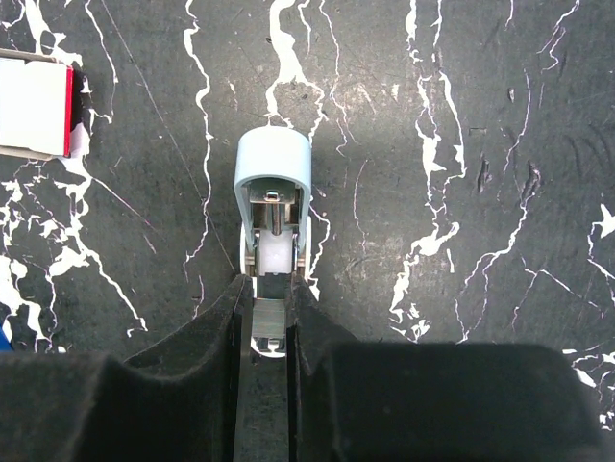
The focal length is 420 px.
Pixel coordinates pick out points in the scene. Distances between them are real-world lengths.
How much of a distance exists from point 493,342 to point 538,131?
0.316 ft

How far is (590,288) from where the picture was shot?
7.62 inches

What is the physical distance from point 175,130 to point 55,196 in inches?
2.43

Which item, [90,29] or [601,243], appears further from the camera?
[601,243]

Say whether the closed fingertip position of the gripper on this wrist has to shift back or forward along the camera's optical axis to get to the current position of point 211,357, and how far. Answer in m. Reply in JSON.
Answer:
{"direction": "back", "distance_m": 0.073}

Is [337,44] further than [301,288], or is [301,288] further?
[337,44]

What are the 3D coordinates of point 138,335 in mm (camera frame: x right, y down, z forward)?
(-79, 49, 192)

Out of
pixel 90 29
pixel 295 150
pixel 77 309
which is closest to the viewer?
pixel 295 150

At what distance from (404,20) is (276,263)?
11.0 cm

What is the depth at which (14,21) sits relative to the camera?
164 mm

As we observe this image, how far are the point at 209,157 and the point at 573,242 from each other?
0.165 m

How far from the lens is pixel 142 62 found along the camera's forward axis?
169 millimetres

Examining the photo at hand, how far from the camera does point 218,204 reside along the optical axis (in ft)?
0.594

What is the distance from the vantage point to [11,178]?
176mm

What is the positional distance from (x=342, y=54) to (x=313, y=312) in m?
0.114

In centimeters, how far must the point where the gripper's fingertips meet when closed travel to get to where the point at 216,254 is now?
4.6

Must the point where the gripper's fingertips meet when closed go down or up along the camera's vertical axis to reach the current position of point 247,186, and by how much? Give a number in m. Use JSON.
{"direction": "up", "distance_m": 0.032}

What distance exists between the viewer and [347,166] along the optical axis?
0.589 ft

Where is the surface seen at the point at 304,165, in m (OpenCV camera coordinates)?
(-0.001, -0.018, 0.117)

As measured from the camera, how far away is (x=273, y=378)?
0.198 m

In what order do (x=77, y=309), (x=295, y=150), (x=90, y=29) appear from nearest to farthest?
1. (x=295, y=150)
2. (x=90, y=29)
3. (x=77, y=309)

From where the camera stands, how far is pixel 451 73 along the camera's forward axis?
0.173 m

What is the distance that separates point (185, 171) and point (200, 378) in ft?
0.422

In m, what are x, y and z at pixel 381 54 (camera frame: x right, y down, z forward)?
(0.030, -0.072, 0.171)

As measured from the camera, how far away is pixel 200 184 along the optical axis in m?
0.179

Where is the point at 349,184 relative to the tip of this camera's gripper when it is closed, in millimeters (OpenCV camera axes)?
(32, -39, 33)
